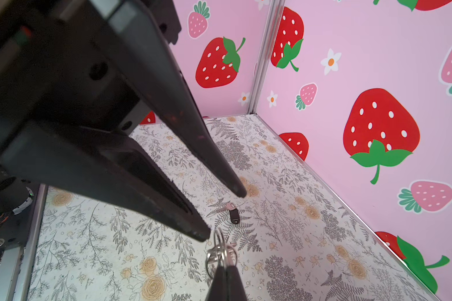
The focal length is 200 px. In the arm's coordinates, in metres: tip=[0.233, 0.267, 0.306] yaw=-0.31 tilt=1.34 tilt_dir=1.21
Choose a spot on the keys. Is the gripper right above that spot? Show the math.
Keys: at (232, 212)
Going straight down, the gripper lands: below the picture
Offset right in the picture ≈ 0.072 m
Offset up in the picture ≈ 0.260 m
Picture right, in the arm's axes = (cos(yaw), sin(yaw)) = (cos(-0.31), sin(-0.31)) = (0.952, -0.305)
Picture up, in the arm's axes = (-sin(yaw), cos(yaw)) = (0.305, 0.952)
Move = offset right × picture right + offset up × picture up = 0.072 × (0.952, -0.305) + 0.260 × (0.305, 0.952) = (0.148, 0.226) m
Target = tip + move = (0.233, 0.267) + (0.148, 0.226) = (0.381, 0.493) m
Distance to move = √(0.148² + 0.226²) = 0.270 m
Lined up (within 0.02 m)? 0.270 ≥ 0.02, so no
